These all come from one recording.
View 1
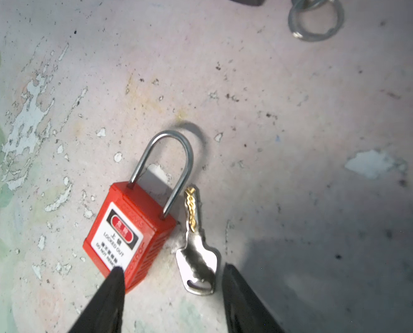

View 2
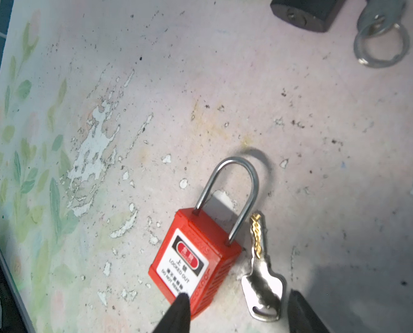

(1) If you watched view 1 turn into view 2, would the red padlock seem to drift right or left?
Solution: Right.
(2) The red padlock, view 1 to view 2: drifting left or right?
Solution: Right.
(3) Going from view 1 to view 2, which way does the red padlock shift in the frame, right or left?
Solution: Right.
